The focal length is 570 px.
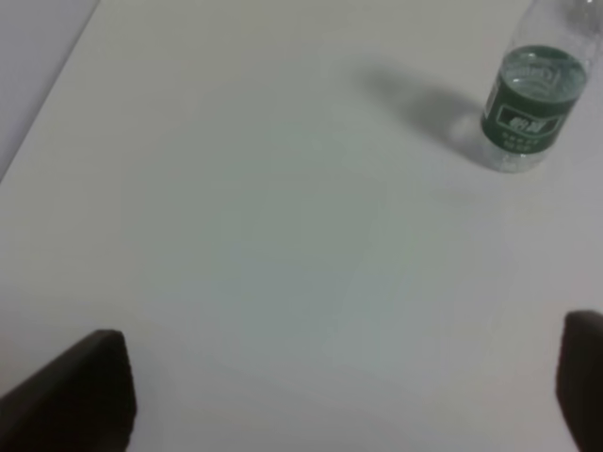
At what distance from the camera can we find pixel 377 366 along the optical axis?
1.130 feet

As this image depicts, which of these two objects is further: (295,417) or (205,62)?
(205,62)

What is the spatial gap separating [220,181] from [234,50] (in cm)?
16.2

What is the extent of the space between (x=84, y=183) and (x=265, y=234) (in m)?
0.152

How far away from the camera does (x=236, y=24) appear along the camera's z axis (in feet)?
1.852

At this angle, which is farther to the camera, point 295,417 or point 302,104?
point 302,104

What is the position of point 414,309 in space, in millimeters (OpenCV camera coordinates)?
(73, 55, 369)

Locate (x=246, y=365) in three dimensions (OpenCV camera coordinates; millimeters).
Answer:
(-33, 86, 347)

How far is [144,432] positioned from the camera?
0.323 meters

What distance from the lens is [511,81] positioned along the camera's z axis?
14.99 inches

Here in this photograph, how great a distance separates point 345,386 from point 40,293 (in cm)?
21.0

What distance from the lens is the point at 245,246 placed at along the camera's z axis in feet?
1.327

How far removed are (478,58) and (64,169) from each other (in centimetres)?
37.5

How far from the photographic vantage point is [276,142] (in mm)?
468

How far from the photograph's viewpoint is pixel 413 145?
0.464 meters

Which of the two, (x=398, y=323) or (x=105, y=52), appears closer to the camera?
(x=398, y=323)

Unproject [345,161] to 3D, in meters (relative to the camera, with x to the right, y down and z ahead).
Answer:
(0.035, -0.049, 0.454)

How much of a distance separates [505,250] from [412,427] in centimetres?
14.5

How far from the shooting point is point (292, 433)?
0.320m

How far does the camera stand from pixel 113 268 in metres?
0.395

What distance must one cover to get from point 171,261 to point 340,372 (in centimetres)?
14.1
